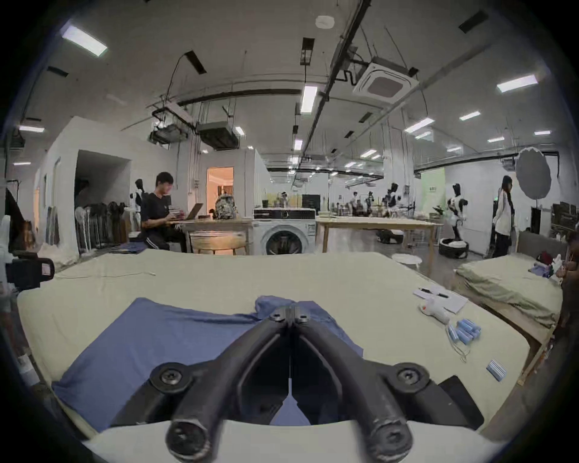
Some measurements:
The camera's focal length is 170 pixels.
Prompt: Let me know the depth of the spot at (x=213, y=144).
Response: About 529 centimetres.

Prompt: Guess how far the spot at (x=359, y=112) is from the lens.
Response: Depth: 591 centimetres.

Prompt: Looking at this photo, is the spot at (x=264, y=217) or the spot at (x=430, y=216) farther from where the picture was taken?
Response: The spot at (x=430, y=216) is the more distant one.

